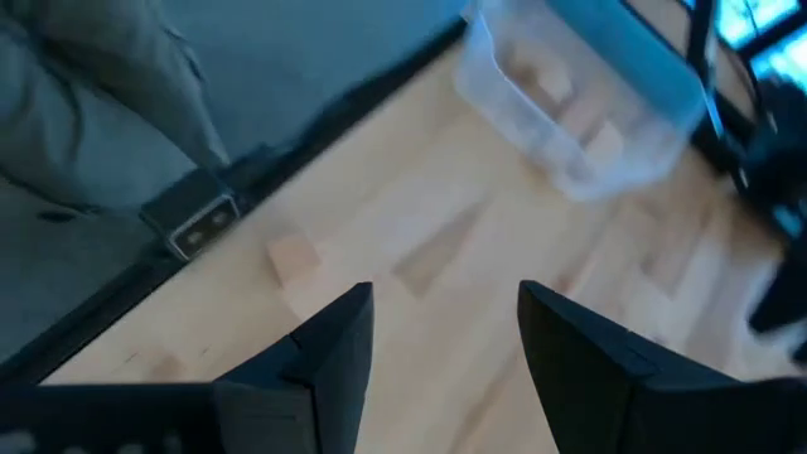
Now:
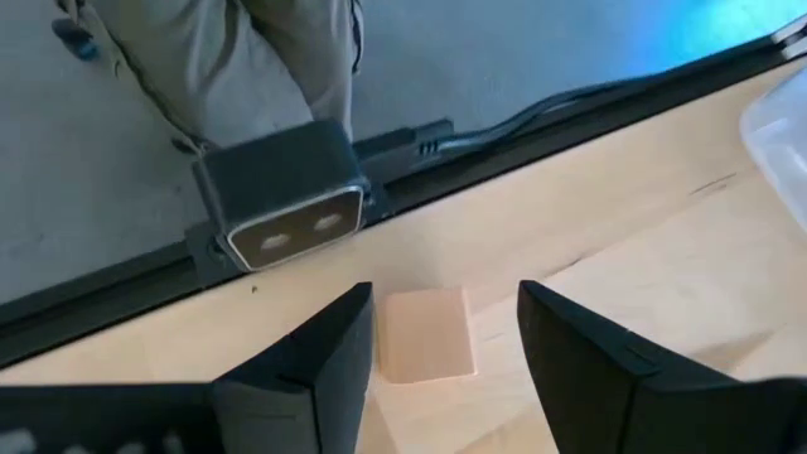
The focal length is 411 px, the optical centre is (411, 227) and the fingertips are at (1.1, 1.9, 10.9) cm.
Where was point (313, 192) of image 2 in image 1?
[206, 205]
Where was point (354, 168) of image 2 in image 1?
[222, 185]
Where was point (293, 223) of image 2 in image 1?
[201, 224]
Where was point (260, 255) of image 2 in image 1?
[190, 247]
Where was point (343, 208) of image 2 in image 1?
[224, 209]
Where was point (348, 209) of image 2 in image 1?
[228, 209]
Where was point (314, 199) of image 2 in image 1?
[208, 208]
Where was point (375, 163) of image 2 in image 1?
[232, 179]
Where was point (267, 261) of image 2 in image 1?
[194, 250]
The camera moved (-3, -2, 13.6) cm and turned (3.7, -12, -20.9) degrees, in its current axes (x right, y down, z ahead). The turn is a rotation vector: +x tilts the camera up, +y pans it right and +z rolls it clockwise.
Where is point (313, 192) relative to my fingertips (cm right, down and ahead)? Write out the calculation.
In image 1: (206, 205)
Lens distortion: small, but the parallax is too slight for a reliable depth
Depth ≈ 11.8 cm
Right of the camera = (x - centre x) * depth / focal length = (313 - 411) * 11.8 / 411 = -2.8 cm
Down from the camera = (y - centre y) * depth / focal length = (192 - 227) * 11.8 / 411 = -1.0 cm
From the fingertips = (right, down, depth) - fingertips = (-2.8, -1.0, 11.8) - (1.1, 1.9, 10.9) = (-3.9, -2.9, 0.9) cm
Between the fingers? no
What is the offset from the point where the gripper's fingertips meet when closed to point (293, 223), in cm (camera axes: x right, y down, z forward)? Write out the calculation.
In image 1: (201, 224)
Lens distortion: small, but the parallax is too slight for a reliable depth
Depth ≈ 12.5 cm
Right of the camera = (x - centre x) * depth / focal length = (293 - 411) * 12.5 / 411 = -3.6 cm
Down from the camera = (y - centre y) * depth / focal length = (223 - 227) * 12.5 / 411 = -0.1 cm
From the fingertips = (right, down, depth) - fingertips = (-3.6, -0.1, 12.5) - (1.1, 1.9, 10.9) = (-4.7, -2.0, 1.6) cm
Between the fingers? no
